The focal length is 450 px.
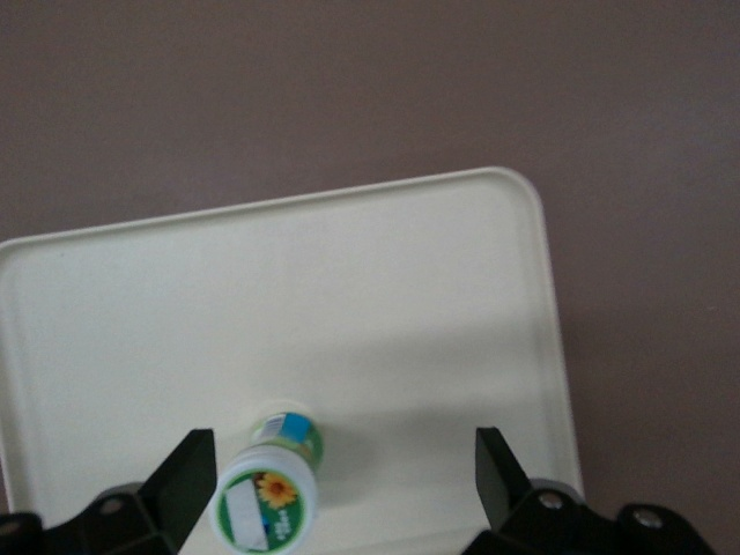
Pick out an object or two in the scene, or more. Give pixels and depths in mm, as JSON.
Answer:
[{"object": "tray", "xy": [382, 289], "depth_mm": 314}, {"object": "green gum", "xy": [267, 501], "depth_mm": 210}]

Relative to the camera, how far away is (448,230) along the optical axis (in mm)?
315

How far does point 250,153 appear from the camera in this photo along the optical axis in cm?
31.1

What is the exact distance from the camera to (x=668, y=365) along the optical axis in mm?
325

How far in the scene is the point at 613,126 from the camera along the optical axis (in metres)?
0.32

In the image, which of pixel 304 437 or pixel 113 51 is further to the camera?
pixel 113 51

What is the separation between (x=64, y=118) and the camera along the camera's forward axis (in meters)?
0.31

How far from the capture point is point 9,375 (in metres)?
0.30

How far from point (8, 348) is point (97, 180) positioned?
13.1 cm

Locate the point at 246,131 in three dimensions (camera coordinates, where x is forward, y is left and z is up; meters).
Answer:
(0.311, 0.090, 0.103)

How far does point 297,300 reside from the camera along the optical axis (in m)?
0.31

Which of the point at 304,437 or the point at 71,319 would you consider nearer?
the point at 304,437

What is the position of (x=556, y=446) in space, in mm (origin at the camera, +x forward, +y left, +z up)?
(320, -131, -122)

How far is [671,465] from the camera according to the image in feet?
1.07

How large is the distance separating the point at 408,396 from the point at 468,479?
0.246ft

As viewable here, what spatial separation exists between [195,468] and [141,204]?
0.24 m

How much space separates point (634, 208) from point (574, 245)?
0.173ft
